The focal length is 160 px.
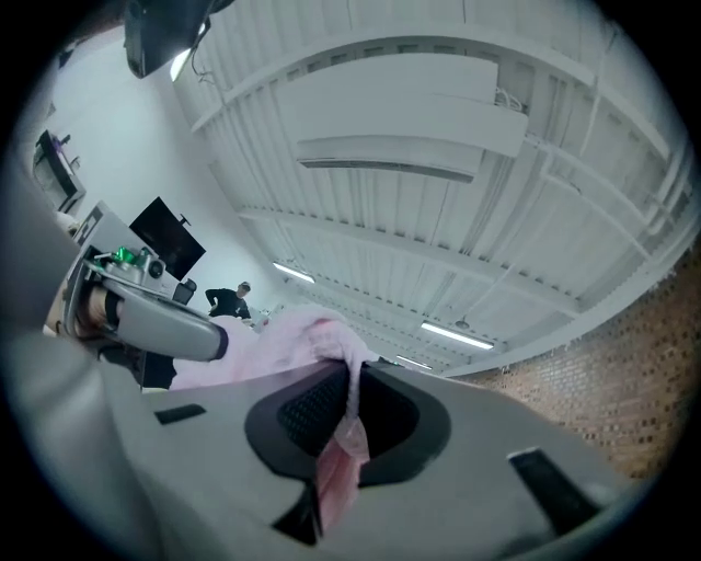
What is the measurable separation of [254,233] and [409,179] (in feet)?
11.814

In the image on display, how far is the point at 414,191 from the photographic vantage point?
1324mm

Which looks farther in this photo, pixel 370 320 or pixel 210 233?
pixel 370 320

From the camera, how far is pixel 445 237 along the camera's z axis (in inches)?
59.79

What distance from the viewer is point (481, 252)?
1415 millimetres

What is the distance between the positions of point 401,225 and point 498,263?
3.729ft

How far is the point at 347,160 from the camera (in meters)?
1.026

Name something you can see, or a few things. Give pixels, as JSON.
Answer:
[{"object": "pink cloth", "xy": [342, 461]}]

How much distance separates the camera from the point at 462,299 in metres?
2.086

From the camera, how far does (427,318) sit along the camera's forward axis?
296.2 centimetres

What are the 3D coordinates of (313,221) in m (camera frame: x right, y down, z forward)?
(-0.523, -0.769, 2.189)

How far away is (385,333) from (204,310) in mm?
4679

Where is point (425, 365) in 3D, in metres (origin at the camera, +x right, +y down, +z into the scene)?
(2.391, 2.854, 4.639)

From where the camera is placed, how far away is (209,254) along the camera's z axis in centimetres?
273.7

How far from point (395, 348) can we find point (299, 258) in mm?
4083

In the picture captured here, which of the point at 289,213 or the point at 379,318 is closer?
the point at 289,213

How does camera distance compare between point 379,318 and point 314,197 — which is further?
point 379,318

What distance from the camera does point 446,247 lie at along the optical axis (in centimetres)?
159.9
